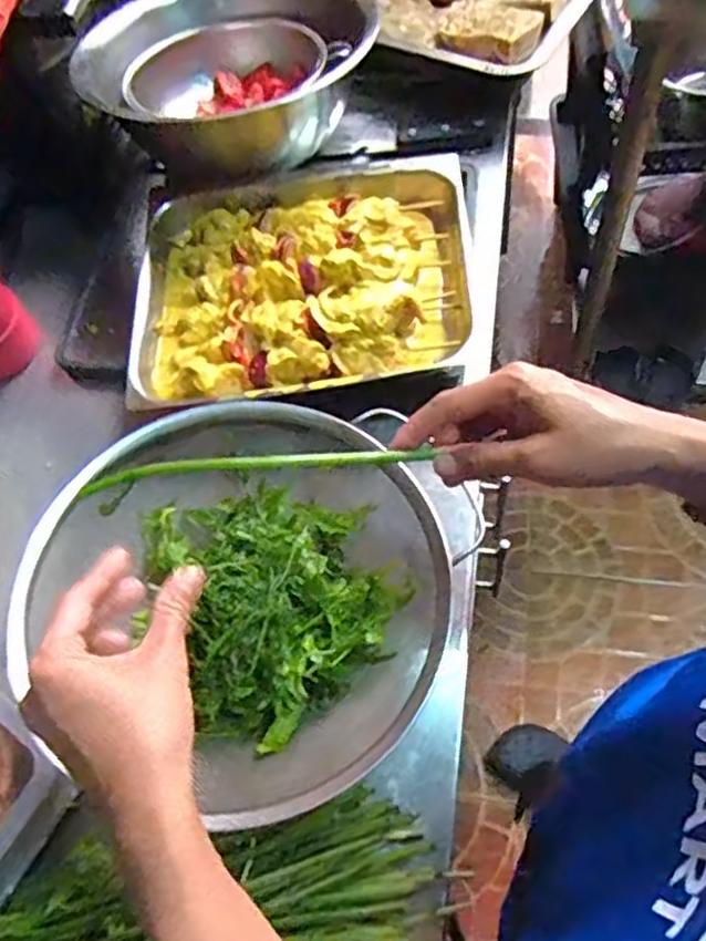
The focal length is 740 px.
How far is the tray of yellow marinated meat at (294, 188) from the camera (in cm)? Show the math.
Edges: (135, 303), (472, 253)
Actual size ≈ 28.6 cm
Size in pixels = √((472 - 135)² + (303 - 253)²) = 341 px
Depth = focal length × actual size / size in pixels = 740 × 28.6 / 341 = 62.1 cm
